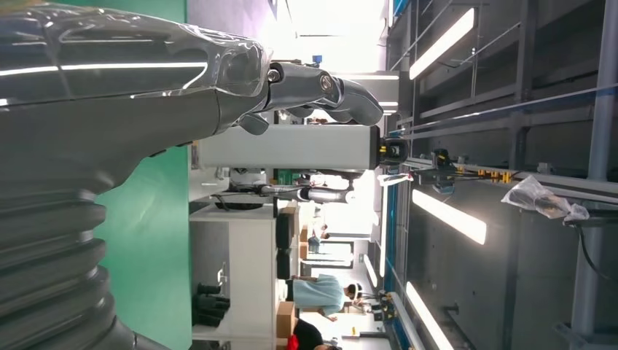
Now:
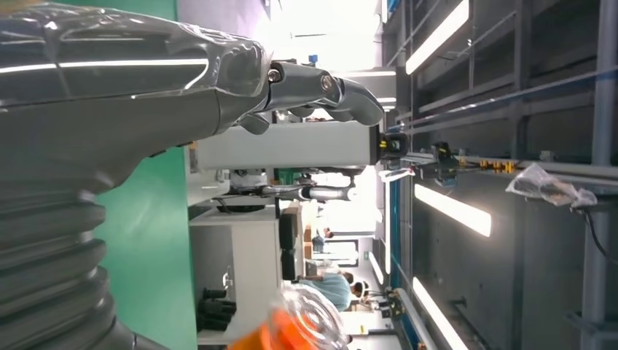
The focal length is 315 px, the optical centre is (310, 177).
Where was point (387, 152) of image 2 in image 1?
[386, 157]
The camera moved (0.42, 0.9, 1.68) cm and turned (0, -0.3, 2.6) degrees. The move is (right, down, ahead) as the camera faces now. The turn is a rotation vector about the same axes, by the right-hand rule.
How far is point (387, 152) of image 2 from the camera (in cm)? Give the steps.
In image 1: (386, 157)
Lens distortion: small
Corrected for the turn = (386, 157) rotated by (0, 0.3, -2.6) degrees = (387, 154)
Parallax in y = 154 - 152 = 2 px, too small to triangulate
Depth by eye ~ 189.8 cm
